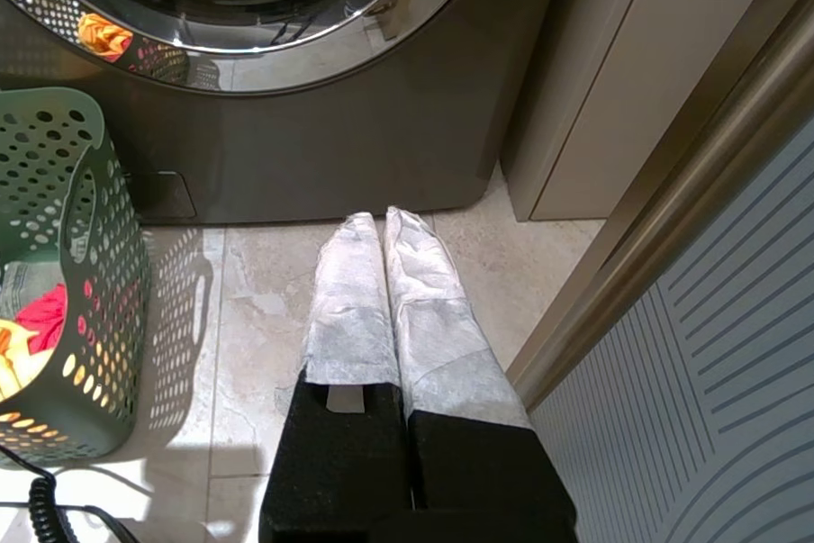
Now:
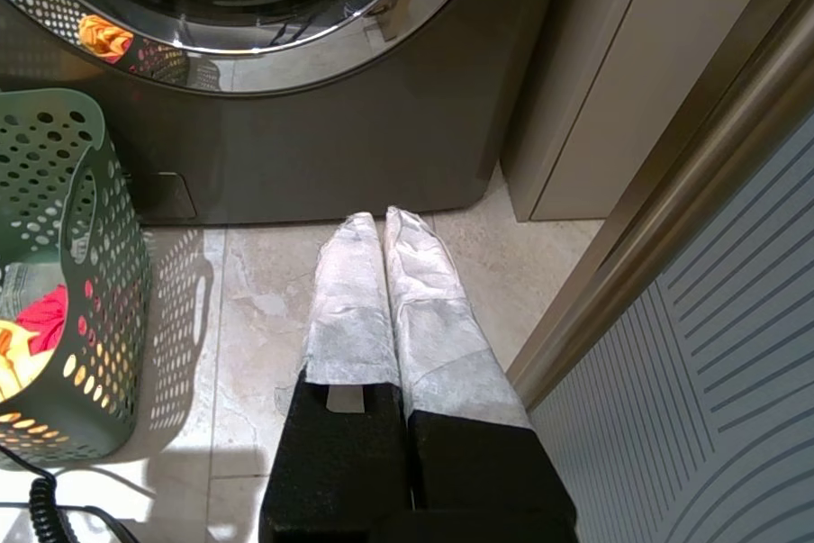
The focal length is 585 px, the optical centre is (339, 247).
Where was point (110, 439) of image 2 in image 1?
[109, 439]
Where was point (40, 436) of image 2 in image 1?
[39, 435]
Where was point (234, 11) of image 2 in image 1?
[235, 10]
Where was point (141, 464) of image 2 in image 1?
[140, 463]
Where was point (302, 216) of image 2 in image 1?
[301, 216]
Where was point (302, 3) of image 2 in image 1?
[304, 2]
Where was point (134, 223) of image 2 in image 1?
[133, 222]
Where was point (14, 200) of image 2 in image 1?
[14, 199]
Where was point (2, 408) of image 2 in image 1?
[1, 407]
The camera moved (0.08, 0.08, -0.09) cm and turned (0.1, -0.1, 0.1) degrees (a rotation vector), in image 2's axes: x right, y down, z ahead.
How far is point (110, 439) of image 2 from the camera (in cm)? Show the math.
In image 1: (109, 439)
Lens distortion: small
Corrected for the turn = (109, 439) rotated by (-0.1, 0.1, -0.1) degrees = (110, 440)
Parallax in y = 440 - 439 = 1 px, too small to triangulate
Estimated depth ~ 70.6 cm
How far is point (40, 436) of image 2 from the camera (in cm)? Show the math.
In image 1: (39, 435)
Lens distortion: small
Corrected for the turn = (39, 435) rotated by (-0.1, 0.1, -0.1) degrees = (40, 436)
Parallax in x = 40 - 40 = 0 px, too small to triangulate
Estimated depth ~ 59.3 cm
